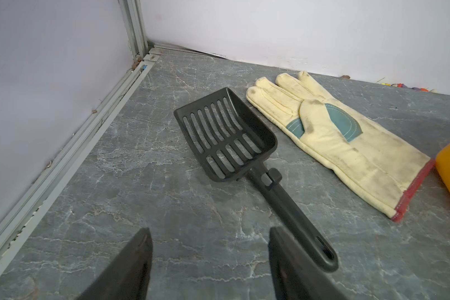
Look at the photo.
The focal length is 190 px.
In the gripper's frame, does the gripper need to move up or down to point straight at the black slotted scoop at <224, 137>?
down

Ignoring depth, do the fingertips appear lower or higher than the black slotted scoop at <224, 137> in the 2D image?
lower

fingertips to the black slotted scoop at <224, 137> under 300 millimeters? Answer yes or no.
yes

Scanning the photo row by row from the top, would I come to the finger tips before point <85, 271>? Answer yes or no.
yes

